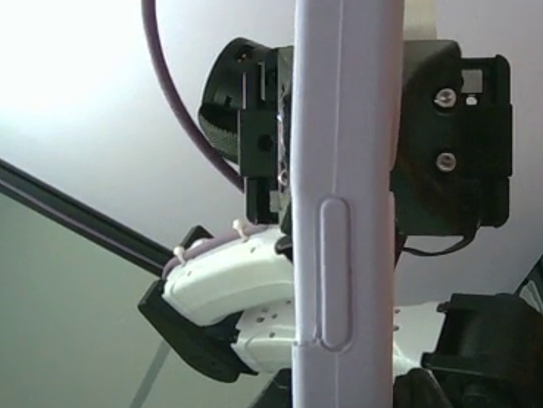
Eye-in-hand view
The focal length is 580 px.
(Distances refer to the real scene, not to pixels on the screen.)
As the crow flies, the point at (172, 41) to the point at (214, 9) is 67 mm.
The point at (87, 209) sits 873 mm from the camera.
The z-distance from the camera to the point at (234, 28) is 687 mm.
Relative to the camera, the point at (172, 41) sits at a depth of 713 mm.
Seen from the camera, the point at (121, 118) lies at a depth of 789 mm.
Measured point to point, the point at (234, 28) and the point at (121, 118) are 207 mm apart.
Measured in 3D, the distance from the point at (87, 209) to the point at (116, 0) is 306 mm.
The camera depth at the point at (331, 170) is 67 mm.
